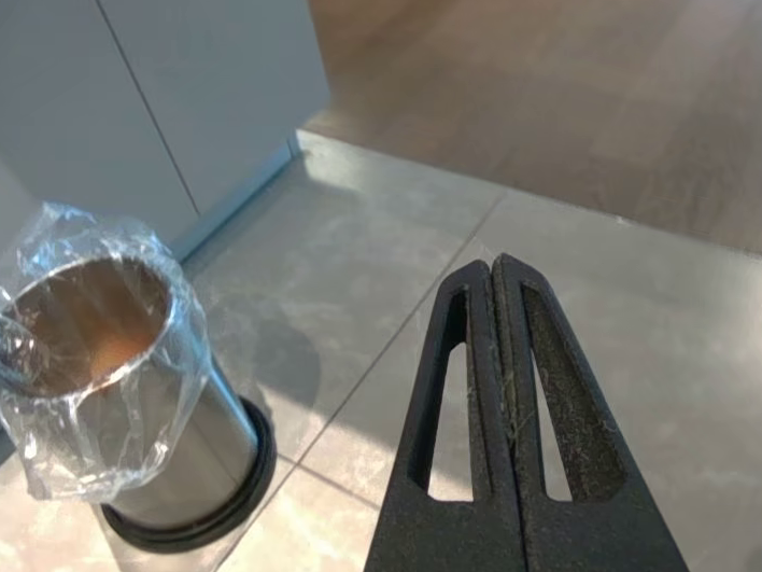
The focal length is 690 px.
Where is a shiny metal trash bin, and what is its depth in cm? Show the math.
Location: (92, 316)
Edges: (34, 283), (237, 522)
Apparent span = sqrt((237 - 34)**2 + (522 - 283)**2) = 314 px
Physical span ~ 36.0 cm
Depth = focal length * physical span / apparent span = 690 * 36.0 / 314 = 79.1 cm
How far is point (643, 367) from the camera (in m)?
0.925
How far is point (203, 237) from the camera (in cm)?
115.9
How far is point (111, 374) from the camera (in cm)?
63.1
